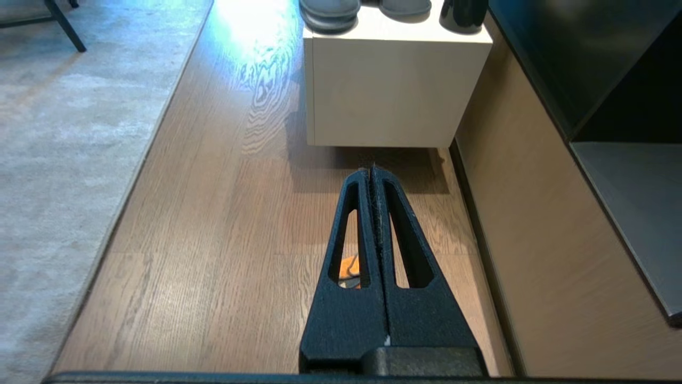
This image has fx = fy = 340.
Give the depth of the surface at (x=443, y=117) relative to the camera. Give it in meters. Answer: Maybe 0.832 m.
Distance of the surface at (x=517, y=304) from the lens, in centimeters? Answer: About 68.5 cm from the camera.
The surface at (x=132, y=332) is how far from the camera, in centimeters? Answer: Around 70.4 cm.
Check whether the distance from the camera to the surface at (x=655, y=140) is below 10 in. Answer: No
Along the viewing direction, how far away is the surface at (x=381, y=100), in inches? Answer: I'd estimate 30.9 in.
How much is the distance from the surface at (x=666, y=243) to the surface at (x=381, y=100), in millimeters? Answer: 557 mm or so.
